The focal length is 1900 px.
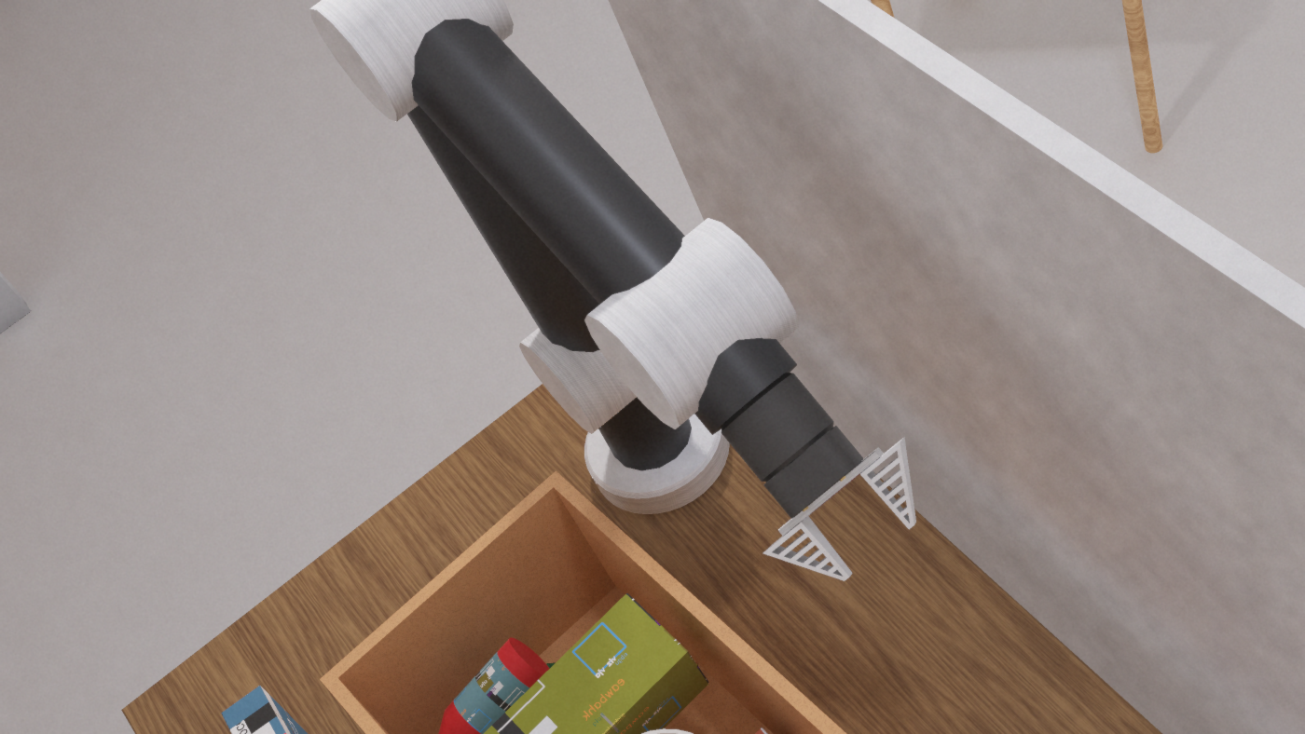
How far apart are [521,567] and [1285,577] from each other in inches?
25.56

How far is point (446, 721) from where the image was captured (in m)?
1.582

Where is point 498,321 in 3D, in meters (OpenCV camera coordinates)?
(-0.266, -0.078, 3.268)

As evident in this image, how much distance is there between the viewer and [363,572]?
6.003 feet

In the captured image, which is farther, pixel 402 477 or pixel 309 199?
pixel 309 199

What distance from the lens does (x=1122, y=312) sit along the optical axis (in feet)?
3.921

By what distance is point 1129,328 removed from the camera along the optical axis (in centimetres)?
120.3

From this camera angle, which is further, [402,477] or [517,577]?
[402,477]

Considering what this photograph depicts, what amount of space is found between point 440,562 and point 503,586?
0.647 ft

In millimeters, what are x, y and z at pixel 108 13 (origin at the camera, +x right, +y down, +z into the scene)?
(-1200, -780, 4189)

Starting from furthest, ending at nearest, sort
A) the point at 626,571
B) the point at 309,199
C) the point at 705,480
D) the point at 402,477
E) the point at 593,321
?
1. the point at 309,199
2. the point at 402,477
3. the point at 705,480
4. the point at 626,571
5. the point at 593,321

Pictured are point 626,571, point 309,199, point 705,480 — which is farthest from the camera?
point 309,199

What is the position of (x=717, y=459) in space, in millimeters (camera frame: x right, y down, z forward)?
(60, 86, 1754)

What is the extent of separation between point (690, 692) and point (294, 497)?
177.0cm

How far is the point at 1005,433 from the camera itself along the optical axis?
155.7cm

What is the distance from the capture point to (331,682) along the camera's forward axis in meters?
1.551

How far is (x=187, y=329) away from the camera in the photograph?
3.498 m

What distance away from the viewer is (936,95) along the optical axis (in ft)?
3.993

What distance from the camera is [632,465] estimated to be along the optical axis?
1754mm

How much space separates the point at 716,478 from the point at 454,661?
30.3 cm

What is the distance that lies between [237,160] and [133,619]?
1036mm

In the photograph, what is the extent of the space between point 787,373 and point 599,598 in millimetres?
467
